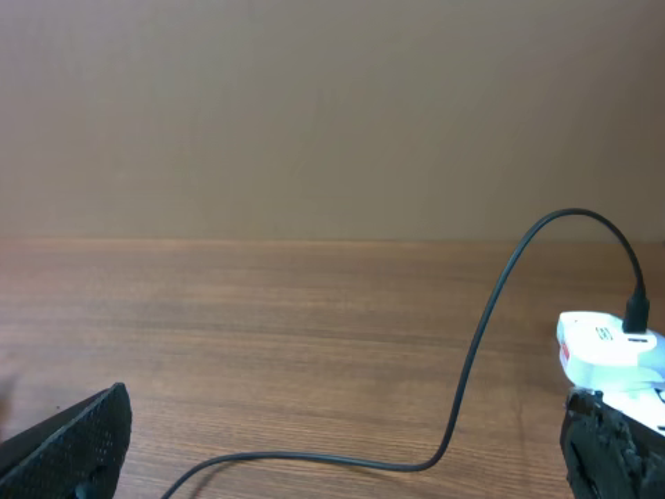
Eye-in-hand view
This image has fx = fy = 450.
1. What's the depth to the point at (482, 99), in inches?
20.6
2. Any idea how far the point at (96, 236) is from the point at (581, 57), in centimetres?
72.0
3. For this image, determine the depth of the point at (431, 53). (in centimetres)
51.4
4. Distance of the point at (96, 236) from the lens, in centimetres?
72.5
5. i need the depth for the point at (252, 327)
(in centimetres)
45.8
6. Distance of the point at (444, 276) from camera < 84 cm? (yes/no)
Yes.
